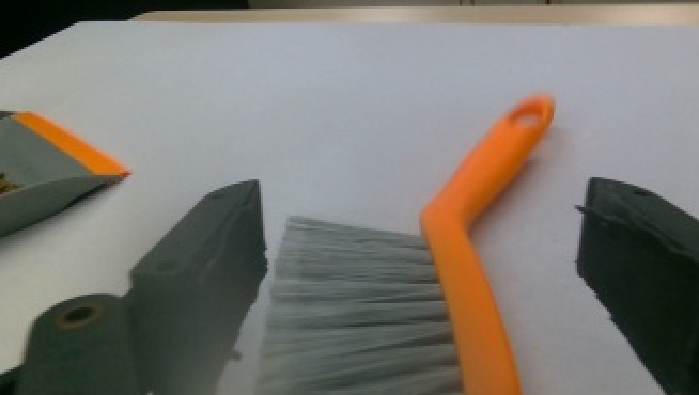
Query: What's the camera's distance to the spot at pixel (618, 109)?
[a] 12.8 cm
[b] 24.4 cm
Result: [b]
Query: Say which is nearer to the lens: the spot at pixel (417, 26) or the spot at pixel (479, 159).
[a] the spot at pixel (417, 26)
[b] the spot at pixel (479, 159)
Result: [b]
Query: Is distance camera to the spot at pixel (45, 255) smaller than 40 cm?
[a] No
[b] Yes
Result: [b]
